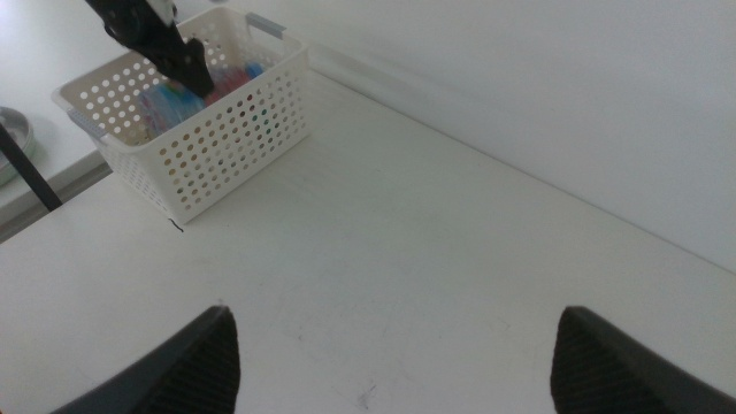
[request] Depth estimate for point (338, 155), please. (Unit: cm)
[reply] 73.5 centimetres
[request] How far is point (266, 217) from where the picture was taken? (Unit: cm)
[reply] 66.0 centimetres
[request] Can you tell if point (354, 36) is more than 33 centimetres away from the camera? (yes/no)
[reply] yes
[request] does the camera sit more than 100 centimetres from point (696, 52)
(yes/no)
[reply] no
